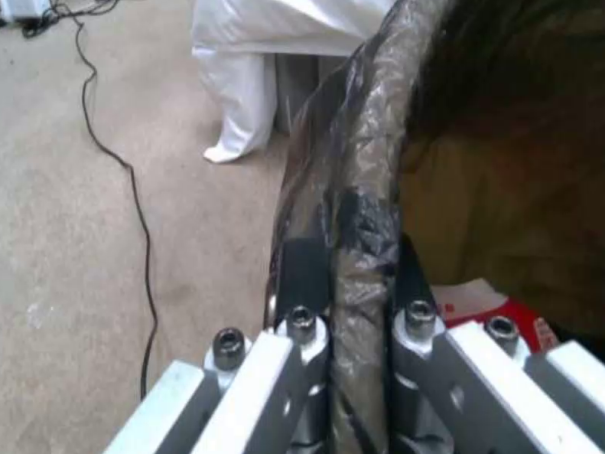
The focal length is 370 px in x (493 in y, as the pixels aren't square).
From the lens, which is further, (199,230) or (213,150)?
(213,150)

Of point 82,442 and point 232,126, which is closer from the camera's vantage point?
point 82,442

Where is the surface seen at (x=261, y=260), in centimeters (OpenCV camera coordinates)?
(-7.7, 4.8, 71.4)

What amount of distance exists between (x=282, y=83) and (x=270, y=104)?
1.85 inches

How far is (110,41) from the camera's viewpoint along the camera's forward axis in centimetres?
133.1

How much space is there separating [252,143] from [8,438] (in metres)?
0.584

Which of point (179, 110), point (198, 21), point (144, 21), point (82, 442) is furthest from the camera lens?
point (144, 21)

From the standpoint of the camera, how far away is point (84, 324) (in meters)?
0.645

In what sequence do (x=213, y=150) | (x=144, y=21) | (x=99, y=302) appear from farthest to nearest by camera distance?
(x=144, y=21)
(x=213, y=150)
(x=99, y=302)

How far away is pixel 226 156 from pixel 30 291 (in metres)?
0.434

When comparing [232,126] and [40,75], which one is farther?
[40,75]

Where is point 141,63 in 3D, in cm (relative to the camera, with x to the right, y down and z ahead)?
(-53.3, -40.4, 121.9)

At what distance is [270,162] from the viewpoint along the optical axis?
881 millimetres

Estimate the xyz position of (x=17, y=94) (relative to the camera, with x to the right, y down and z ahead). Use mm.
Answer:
(-866, -302, 1119)

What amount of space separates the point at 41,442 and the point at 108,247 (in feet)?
0.957

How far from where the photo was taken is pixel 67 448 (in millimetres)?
529

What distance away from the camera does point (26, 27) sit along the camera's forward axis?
1.418 m

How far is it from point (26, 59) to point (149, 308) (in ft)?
3.475

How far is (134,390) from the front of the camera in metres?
0.575

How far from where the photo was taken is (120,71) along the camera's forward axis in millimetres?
1193

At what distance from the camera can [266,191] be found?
825 millimetres

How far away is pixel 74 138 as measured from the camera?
0.976 metres

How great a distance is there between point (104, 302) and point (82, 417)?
0.164 m
